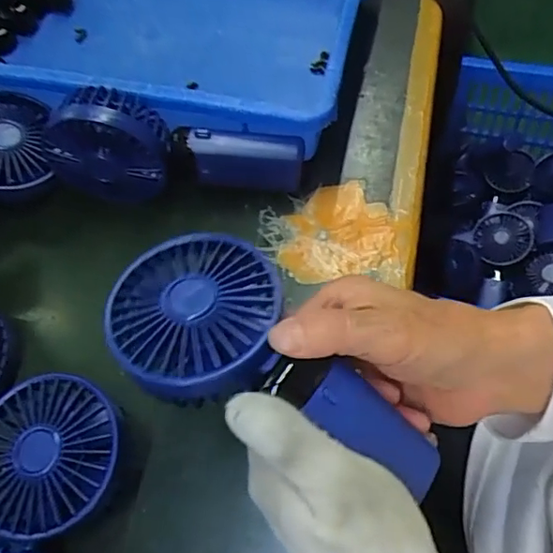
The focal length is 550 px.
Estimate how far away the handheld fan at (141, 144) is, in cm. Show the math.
Edge pixels: (49, 119), (295, 189)
Real size ≈ 18.3 cm
Apparent size = sqrt((295 - 49)^2 + (189 - 119)^2) = 256 px
Distance from the camera = focal length * real size / apparent size = 550 * 18.3 / 256 = 39.3 cm
